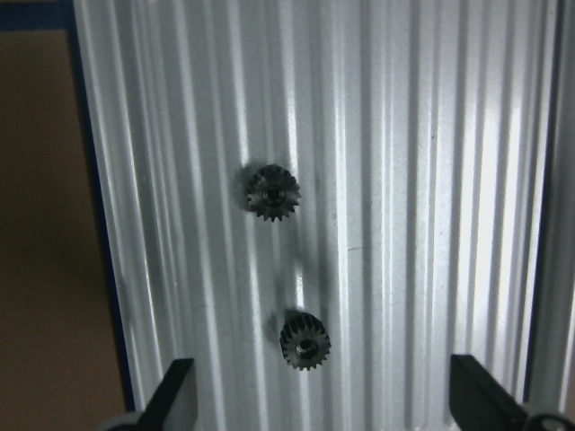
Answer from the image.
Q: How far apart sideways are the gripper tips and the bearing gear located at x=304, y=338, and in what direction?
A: 0.5 centimeters left.
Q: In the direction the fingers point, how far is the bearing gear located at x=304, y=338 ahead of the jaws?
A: 2.4 centimeters.
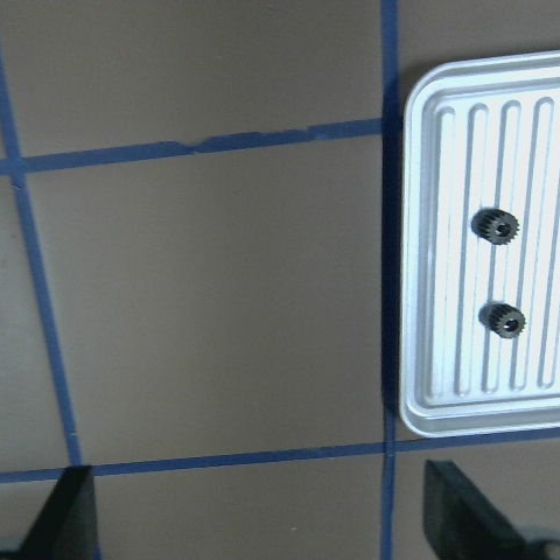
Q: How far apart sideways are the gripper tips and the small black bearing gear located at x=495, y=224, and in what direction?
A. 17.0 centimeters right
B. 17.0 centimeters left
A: A
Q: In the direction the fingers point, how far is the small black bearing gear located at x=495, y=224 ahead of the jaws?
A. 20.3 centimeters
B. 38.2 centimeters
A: A
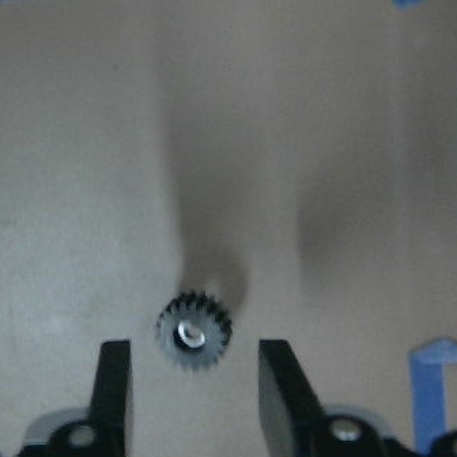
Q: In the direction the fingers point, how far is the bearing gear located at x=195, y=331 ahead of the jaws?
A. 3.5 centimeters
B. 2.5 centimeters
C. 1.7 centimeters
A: A
